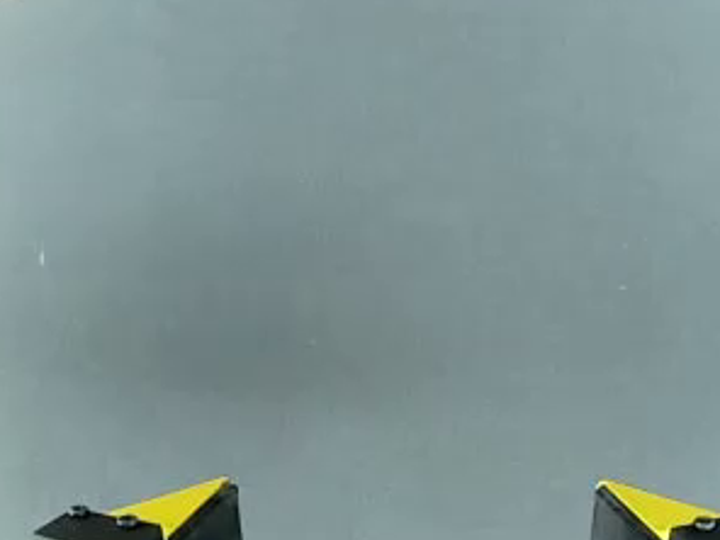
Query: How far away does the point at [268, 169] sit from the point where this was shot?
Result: I'd estimate 326 mm.
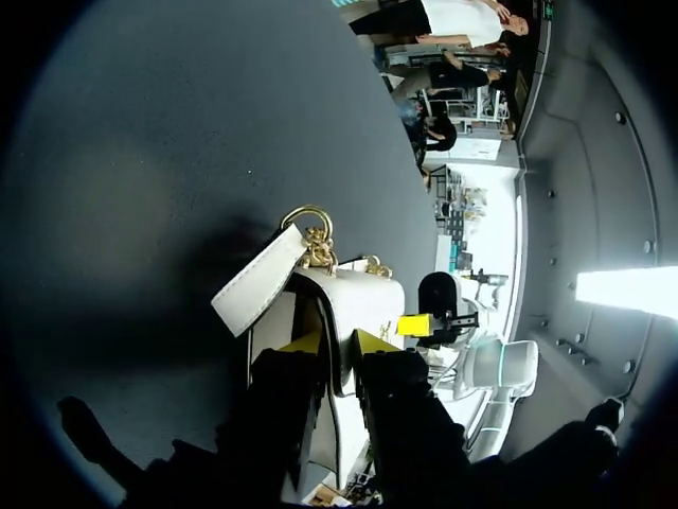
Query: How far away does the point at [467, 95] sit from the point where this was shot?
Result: I'd estimate 2589 mm.
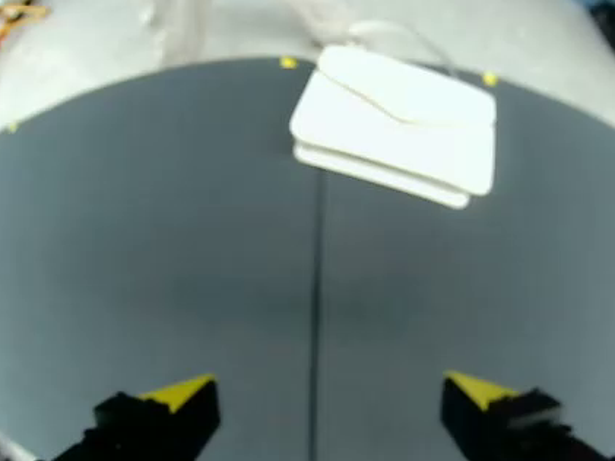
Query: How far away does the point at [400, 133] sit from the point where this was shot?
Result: I'd estimate 272 mm.
